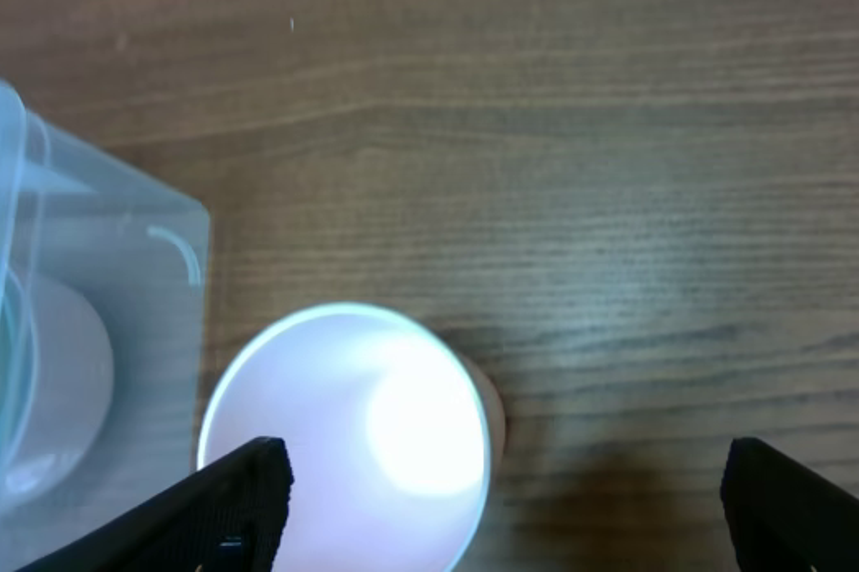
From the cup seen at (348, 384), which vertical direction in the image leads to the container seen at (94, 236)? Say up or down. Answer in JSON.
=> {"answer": "up"}
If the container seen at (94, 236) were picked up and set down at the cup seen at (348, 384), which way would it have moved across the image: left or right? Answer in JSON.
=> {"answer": "right"}
